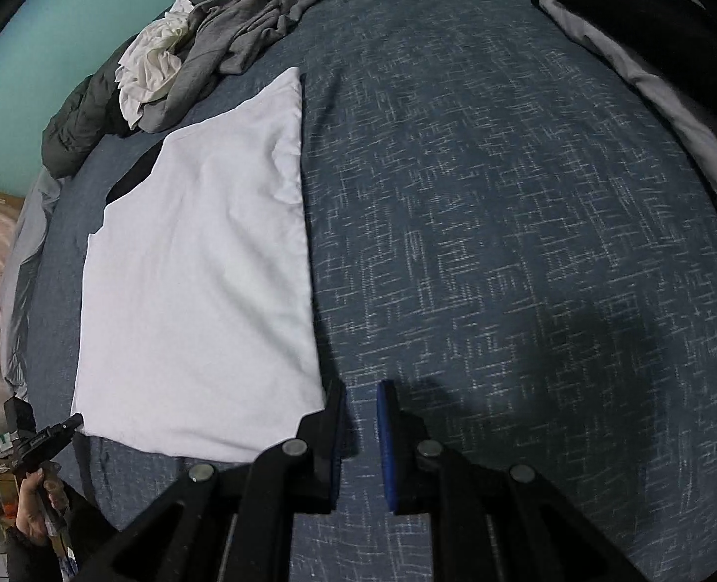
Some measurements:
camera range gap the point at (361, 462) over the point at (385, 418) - 0.050 m
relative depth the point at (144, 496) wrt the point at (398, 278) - 0.039 m
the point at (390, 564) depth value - 0.119 m
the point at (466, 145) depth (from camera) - 0.176 m
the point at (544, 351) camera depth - 0.127 m
